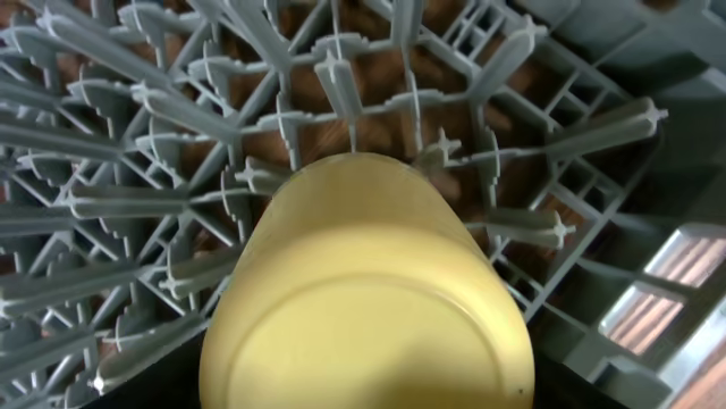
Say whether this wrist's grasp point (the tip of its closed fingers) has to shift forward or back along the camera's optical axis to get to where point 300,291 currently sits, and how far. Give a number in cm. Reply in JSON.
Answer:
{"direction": "back", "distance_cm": 3.2}

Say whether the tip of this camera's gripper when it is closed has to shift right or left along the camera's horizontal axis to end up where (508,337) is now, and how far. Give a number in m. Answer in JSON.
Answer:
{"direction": "right", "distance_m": 0.027}

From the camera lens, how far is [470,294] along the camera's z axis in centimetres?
6.4

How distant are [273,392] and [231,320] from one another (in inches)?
0.60

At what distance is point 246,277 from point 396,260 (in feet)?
0.089

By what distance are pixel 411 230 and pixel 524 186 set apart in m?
0.140

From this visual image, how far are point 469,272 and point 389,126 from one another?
13.4 cm

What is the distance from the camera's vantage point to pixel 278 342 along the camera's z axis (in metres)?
0.065

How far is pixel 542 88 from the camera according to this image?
183 mm

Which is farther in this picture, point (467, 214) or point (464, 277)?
point (467, 214)

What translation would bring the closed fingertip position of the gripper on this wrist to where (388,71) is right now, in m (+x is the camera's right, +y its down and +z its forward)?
(0.015, -0.103, 0.096)

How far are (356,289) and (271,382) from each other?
23 millimetres

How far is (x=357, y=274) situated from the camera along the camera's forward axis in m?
0.062

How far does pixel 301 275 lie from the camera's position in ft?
0.206

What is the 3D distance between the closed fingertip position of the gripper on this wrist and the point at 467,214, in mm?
112

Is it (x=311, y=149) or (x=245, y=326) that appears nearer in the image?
(x=245, y=326)

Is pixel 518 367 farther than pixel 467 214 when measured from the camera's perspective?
No

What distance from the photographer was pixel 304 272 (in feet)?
0.206

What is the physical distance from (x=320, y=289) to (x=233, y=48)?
17.9 cm

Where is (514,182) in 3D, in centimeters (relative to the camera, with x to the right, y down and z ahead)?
(7.8, -1.1, 18.6)

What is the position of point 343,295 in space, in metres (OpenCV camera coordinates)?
(-0.003, 0.016, 0.063)

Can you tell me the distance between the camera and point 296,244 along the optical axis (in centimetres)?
6.5

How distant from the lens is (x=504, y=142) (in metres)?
0.186

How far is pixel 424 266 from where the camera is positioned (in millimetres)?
63

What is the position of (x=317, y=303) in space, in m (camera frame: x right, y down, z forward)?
(-0.007, 0.017, 0.064)
